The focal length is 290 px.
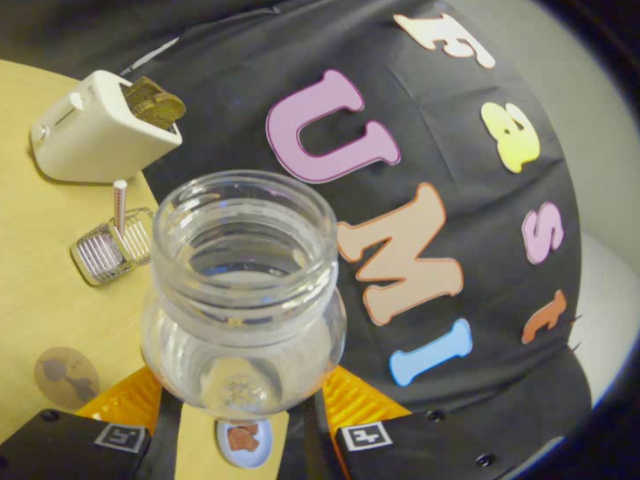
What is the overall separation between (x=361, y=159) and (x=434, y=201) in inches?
9.14

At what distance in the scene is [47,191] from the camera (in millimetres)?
262

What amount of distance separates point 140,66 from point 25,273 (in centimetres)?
85.8

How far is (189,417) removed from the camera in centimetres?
32.7

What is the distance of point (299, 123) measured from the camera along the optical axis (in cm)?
70.6

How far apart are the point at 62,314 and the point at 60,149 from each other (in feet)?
0.833

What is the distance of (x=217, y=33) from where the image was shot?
641mm

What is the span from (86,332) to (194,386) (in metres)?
0.296

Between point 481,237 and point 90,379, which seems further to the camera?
point 481,237

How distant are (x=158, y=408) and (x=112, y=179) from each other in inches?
19.93

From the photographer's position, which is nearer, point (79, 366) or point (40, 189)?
point (79, 366)

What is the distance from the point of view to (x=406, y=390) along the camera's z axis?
0.786 metres

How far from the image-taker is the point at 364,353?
0.770 m

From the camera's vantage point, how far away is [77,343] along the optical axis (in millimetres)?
220

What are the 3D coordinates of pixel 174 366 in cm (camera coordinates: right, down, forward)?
(-4.5, 4.8, 7.7)

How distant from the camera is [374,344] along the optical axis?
0.768 meters

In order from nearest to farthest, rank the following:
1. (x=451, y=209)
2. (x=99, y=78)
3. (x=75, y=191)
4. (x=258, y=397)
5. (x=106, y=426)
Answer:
(x=106, y=426)
(x=258, y=397)
(x=99, y=78)
(x=75, y=191)
(x=451, y=209)

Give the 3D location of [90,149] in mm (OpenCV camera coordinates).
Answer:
(-299, -148, 277)

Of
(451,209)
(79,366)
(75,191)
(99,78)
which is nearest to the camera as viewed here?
(79,366)

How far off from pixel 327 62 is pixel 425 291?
78.4 centimetres

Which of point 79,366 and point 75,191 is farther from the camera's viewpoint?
point 75,191

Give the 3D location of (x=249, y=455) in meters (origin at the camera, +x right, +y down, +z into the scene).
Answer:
(-0.097, 0.470, 0.385)

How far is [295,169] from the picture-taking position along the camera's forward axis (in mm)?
719
